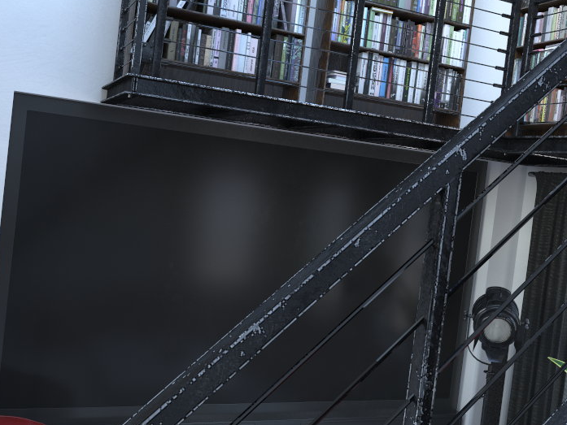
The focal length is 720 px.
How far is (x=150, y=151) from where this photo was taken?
4.54 m

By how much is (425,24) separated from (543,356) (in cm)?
243

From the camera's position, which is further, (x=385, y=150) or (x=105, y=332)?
(x=385, y=150)

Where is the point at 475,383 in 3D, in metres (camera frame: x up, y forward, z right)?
(-1.31, 5.44, 1.47)

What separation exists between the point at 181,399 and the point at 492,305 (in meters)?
3.94

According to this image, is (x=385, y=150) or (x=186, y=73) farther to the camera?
(x=385, y=150)

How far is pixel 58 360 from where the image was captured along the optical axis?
176 inches

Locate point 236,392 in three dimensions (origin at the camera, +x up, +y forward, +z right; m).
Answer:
(-1.21, 4.89, -0.31)

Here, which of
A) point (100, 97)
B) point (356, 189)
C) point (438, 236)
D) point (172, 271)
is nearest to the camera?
point (438, 236)

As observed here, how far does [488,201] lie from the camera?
5.46 m

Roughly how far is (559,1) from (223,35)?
7.86 ft

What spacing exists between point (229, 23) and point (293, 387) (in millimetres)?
2483

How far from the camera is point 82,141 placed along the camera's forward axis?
4.40 m

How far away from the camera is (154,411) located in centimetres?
81

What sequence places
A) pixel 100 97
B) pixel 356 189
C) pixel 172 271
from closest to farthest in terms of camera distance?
pixel 100 97 → pixel 172 271 → pixel 356 189

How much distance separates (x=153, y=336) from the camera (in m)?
4.65

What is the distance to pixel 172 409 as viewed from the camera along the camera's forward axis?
0.81m

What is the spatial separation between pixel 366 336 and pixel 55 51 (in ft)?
9.23

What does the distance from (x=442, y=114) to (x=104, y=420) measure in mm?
3030

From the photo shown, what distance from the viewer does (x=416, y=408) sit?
3.06 feet

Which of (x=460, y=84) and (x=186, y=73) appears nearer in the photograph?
(x=186, y=73)

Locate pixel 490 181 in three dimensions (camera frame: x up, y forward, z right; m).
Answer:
(0.24, 5.46, 1.59)

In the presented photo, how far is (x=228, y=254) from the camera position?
15.7 feet
